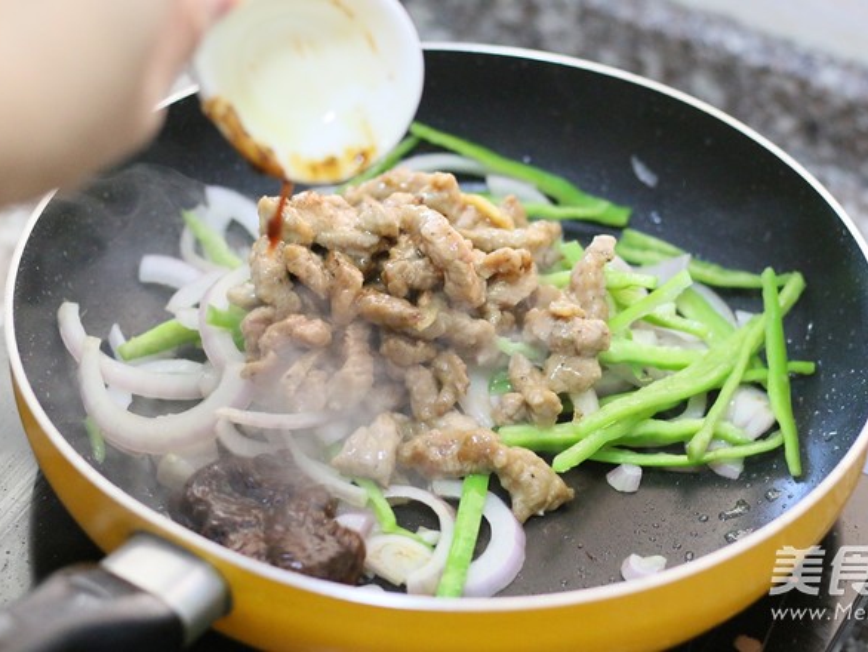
Distance from the green pepper strip near column 668, row 386 to the white onion slice near column 154, row 426? Measure in centimeters. No need to be exact. Use a full sentence.
Between the white onion slice near column 154, row 426 and the green pepper strip near column 668, row 386, the distance is 15 cm.
Quick check: the green pepper strip near column 668, row 386 wider than 2 cm? Yes or no?
no
What's the distance from my viewpoint to the green pepper strip near column 668, row 386? Measure in centimeters. No need to be exact. Use a full sentence.
By my estimate, the green pepper strip near column 668, row 386 is 49 cm from the camera.
